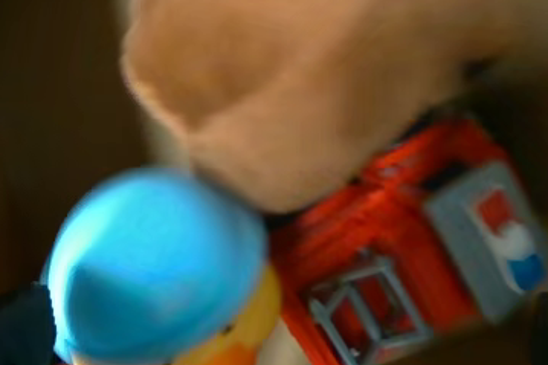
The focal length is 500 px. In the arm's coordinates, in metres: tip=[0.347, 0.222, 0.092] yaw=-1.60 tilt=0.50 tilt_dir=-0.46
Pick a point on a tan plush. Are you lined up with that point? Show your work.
Tan plush: pixel (318, 57)
Spot straight below the gripper: (256, 289)
Offset right in the image ≈ 0.011 m
Offset up in the image ≈ 0.055 m
Image right, in the arm's axes = (cos(yaw), sin(yaw)) = (cos(-1.60), sin(-1.60)) = (-0.029, -1.000)
Image up, in the arm's axes = (-sin(yaw), cos(yaw)) = (1.000, -0.029)
Move = offset right × image right + offset up × image up = 0.011 × (-0.029, -1.000) + 0.055 × (1.000, -0.029) = (0.055, -0.013) m
Target = tip + move = (0.347, 0.222) + (0.055, -0.013) = (0.402, 0.209) m
Distance to move = √(0.055² + (-0.013)²) = 0.057 m
Lined up (within 0.02 m)? 0.057 ≥ 0.02, so no
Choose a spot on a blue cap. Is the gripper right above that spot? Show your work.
Blue cap: pixel (157, 287)
Spot straight below the gripper: (256, 289)
Offset right in the image ≈ -0.024 m
Offset up in the image ≈ 0.002 m
Image right, in the arm's axes = (cos(yaw), sin(yaw)) = (cos(-1.60), sin(-1.60)) = (-0.029, -1.000)
Image up, in the arm's axes = (-sin(yaw), cos(yaw)) = (1.000, -0.029)
Move = offset right × image right + offset up × image up = -0.024 × (-0.029, -1.000) + 0.002 × (1.000, -0.029) = (0.003, 0.024) m
Target = tip + move = (0.347, 0.222) + (0.003, 0.024) = (0.350, 0.246) m
Distance to move = √(0.003² + 0.024²) = 0.024 m
Lined up (within 0.02 m)? 0.024 ≥ 0.02, so no
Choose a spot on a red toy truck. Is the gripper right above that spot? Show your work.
Red toy truck: pixel (411, 263)
Spot straight below the gripper: (256, 289)
Offset right in the image ≈ 0.041 m
Offset up in the image ≈ 0.005 m
Image right, in the arm's axes = (cos(yaw), sin(yaw)) = (cos(-1.60), sin(-1.60)) = (-0.029, -1.000)
Image up, in the arm's axes = (-sin(yaw), cos(yaw)) = (1.000, -0.029)
Move = offset right × image right + offset up × image up = 0.041 × (-0.029, -1.000) + 0.005 × (1.000, -0.029) = (0.004, -0.041) m
Target = tip + move = (0.347, 0.222) + (0.004, -0.041) = (0.351, 0.181) m
Distance to move = √(0.004² + (-0.041)²) = 0.041 m
Lined up (within 0.02 m)? 0.041 ≥ 0.02, so no
